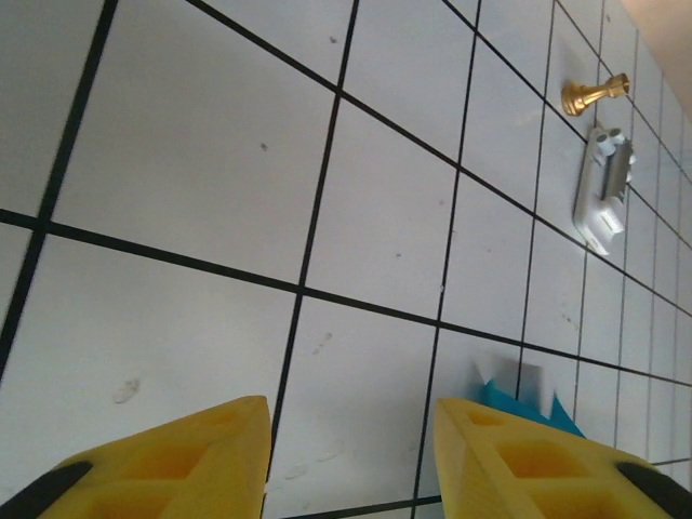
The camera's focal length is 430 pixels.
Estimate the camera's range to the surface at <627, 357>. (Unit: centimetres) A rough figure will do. Estimated at 45 centimetres.
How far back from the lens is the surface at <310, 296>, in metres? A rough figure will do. 0.20 metres, roughly.
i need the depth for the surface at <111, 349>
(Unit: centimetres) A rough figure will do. I'd say 14 centimetres.
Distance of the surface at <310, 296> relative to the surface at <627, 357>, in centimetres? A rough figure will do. It's about 42 centimetres.
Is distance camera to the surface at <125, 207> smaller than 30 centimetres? yes
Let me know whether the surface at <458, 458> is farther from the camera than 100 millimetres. no
